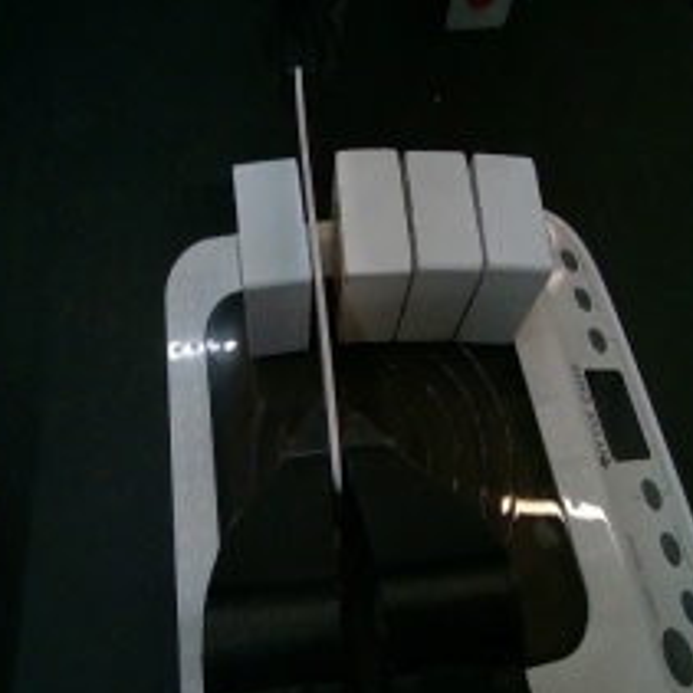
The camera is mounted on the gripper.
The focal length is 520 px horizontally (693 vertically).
Is the spot at pixel (671, 477) less than 30 centimetres out from the lens?
(1) Yes
(2) No
1
depth from camera for the spot at pixel (162, 431)
(1) 20.5 centimetres
(2) 11.7 centimetres
(3) 3.8 centimetres
(4) 6.7 centimetres
1
I'd like to know how much farther the spot at pixel (530, 80) is than the white plastic cutting board at (576, 372) from where the camera is.
(1) 4.6 centimetres
(2) 8.5 centimetres
2
